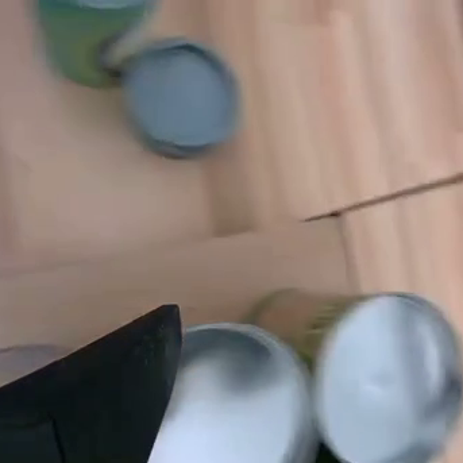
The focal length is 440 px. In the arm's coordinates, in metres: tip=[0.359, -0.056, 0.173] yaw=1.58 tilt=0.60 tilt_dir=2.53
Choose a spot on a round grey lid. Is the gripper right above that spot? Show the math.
Round grey lid: at (178, 80)
Going straight down, the gripper lands at: (215, 309)
Offset right in the image ≈ -0.022 m
Offset up in the image ≈ 0.133 m
Image right, in the arm's axes = (cos(yaw), sin(yaw)) = (cos(1.58), sin(1.58)) = (-0.009, 1.000)
Image up, in the arm's axes = (-sin(yaw), cos(yaw)) = (-1.000, -0.009)
Move = offset right * image right + offset up * image up = -0.022 * (-0.009, 1.000) + 0.133 * (-1.000, -0.009) = (-0.133, -0.023) m
Goal = tip + move = (0.359, -0.056) + (-0.133, -0.023) = (0.226, -0.079) m
Length of the move = sqrt((-0.133)^2 + (-0.023)^2) = 0.135 m
Lined up (within 0.02 m)? 0.135 >= 0.02, so no
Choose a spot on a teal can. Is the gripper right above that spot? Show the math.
Teal can: at (83, 24)
Going straight down, the gripper lands at: (215, 309)
Offset right in the image ≈ -0.071 m
Offset up in the image ≈ 0.131 m
Image right, in the arm's axes = (cos(yaw), sin(yaw)) = (cos(1.58), sin(1.58)) = (-0.009, 1.000)
Image up, in the arm's axes = (-sin(yaw), cos(yaw)) = (-1.000, -0.009)
Move = offset right * image right + offset up * image up = -0.071 * (-0.009, 1.000) + 0.131 * (-1.000, -0.009) = (-0.130, -0.072) m
Goal = tip + move = (0.359, -0.056) + (-0.130, -0.072) = (0.229, -0.128) m
Length of the move = sqrt((-0.130)^2 + (-0.072)^2) = 0.149 m
Lined up (within 0.02 m)? 0.149 >= 0.02, so no
